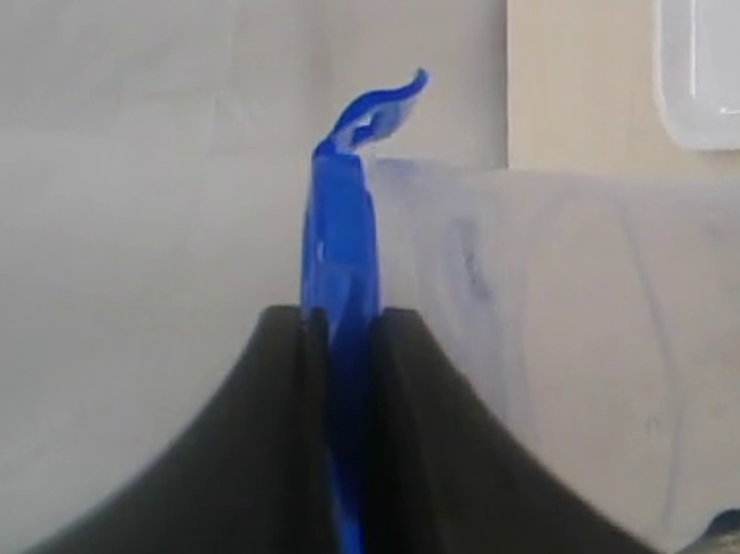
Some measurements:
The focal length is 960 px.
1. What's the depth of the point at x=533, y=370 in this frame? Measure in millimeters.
151
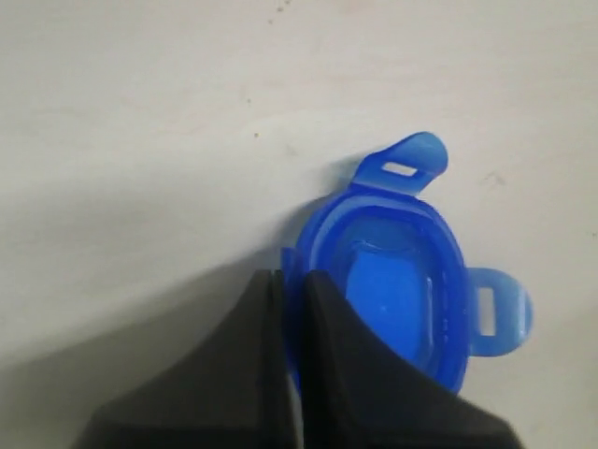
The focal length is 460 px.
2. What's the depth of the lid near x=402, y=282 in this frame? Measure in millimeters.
161
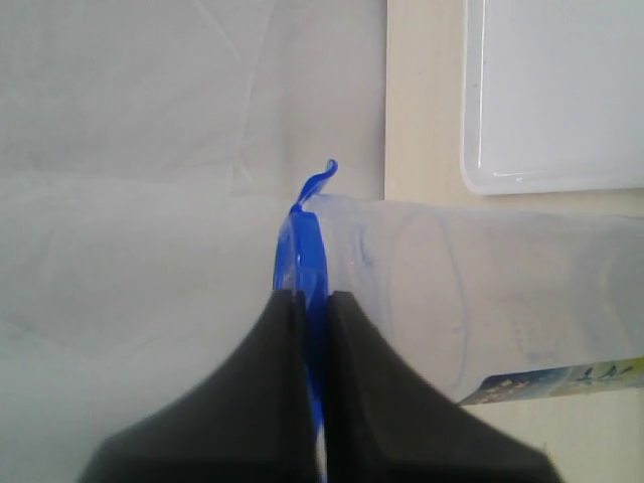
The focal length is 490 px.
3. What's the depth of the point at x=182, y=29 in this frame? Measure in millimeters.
571
